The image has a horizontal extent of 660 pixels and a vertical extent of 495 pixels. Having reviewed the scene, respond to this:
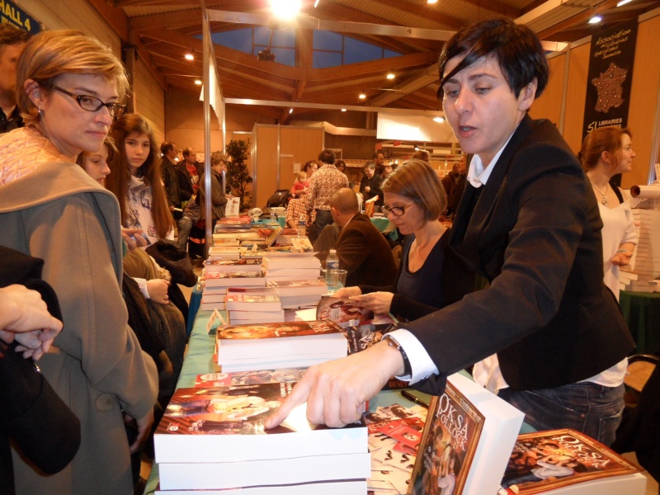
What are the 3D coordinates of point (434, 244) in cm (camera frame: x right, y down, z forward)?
(49, -1, 203)

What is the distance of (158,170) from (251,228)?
137cm

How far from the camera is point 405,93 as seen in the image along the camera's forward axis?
13.1 meters

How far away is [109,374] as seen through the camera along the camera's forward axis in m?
1.04

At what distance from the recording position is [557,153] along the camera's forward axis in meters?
0.81

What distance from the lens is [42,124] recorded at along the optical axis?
1.17 m

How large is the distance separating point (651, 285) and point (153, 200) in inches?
129

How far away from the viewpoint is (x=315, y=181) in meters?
5.43

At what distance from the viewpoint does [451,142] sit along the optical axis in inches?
422

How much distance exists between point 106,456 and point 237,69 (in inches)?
426

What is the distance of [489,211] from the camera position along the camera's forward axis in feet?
3.06

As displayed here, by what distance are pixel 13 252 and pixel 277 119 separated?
17.9 metres

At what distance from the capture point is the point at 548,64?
0.98 metres

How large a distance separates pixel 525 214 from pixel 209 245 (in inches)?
120

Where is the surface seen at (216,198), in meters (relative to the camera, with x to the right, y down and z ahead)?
(-1.73, -0.75, 6.58)

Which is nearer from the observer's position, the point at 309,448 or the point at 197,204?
the point at 309,448

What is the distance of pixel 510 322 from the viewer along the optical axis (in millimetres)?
620

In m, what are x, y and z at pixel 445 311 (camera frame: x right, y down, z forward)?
(0.17, 0.09, 0.62)

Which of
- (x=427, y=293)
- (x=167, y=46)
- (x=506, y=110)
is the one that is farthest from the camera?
(x=167, y=46)

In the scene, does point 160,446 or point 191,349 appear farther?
point 191,349

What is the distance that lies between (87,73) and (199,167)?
672 centimetres

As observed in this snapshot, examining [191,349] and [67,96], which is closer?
[67,96]

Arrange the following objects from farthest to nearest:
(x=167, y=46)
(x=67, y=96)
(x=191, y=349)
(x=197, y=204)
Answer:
1. (x=167, y=46)
2. (x=197, y=204)
3. (x=191, y=349)
4. (x=67, y=96)
